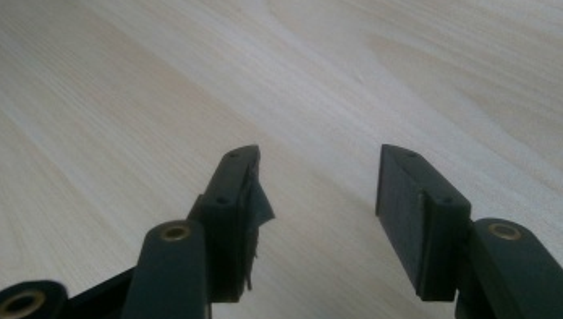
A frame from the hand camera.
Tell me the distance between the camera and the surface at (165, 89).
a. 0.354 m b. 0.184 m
b.
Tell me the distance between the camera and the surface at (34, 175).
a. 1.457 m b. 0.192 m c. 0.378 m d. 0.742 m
b.
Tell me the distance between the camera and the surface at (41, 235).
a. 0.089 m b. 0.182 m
b.
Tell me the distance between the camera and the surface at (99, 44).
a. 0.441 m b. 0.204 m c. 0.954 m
b.
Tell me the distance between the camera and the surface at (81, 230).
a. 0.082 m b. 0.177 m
b.
